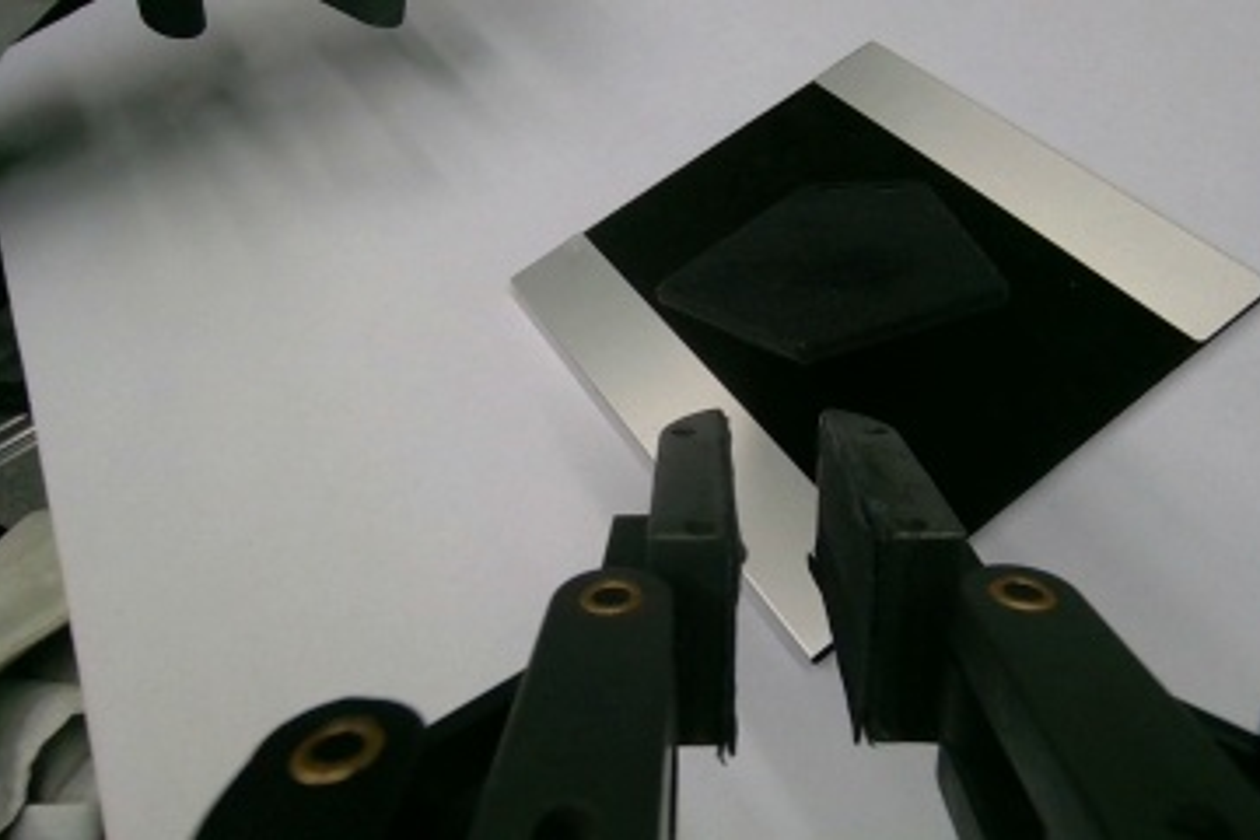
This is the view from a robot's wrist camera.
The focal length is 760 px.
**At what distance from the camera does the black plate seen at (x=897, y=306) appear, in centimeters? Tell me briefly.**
The black plate seen at (x=897, y=306) sits 22.3 cm from the camera.

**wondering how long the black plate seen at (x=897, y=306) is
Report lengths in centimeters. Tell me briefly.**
The estimated length of the black plate seen at (x=897, y=306) is 9.0 cm.

